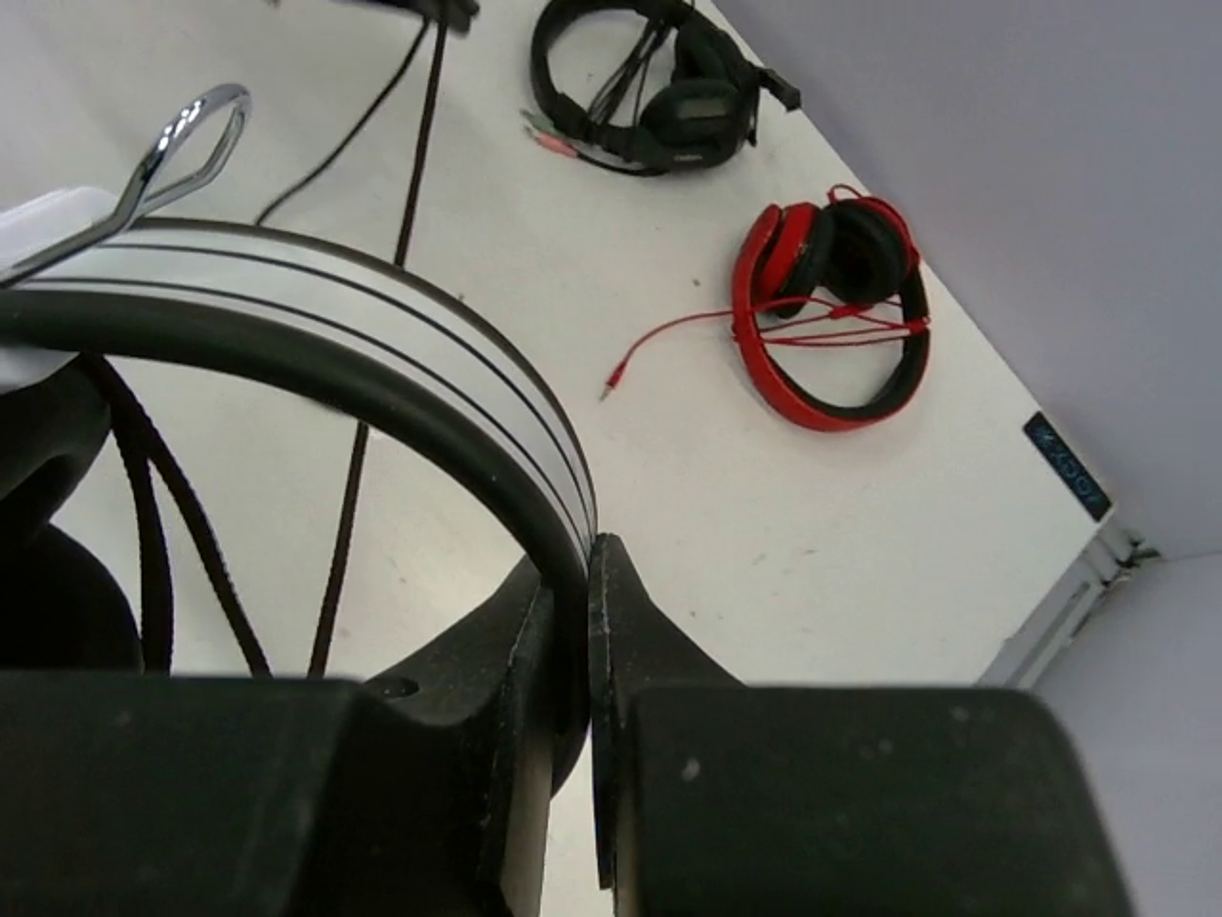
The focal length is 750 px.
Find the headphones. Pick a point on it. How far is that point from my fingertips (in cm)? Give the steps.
Where the fingertips would meet: at (579, 553), depth ≈ 14.9 cm
Headphones: at (697, 123), depth ≈ 57.6 cm
Forward = object depth - fingertip depth = 57.6 - 14.9 = 42.7 cm
Right of the fingertips ≈ 7.3 cm
Down from the fingertips ≈ -28.4 cm
Straight-line distance = √(forward² + right² + down²) = √(42.7² + 7.3² + (-28.4)²) = 51.8 cm
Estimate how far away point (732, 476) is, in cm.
57.2
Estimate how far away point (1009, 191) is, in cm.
60.3
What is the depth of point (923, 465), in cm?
62.7
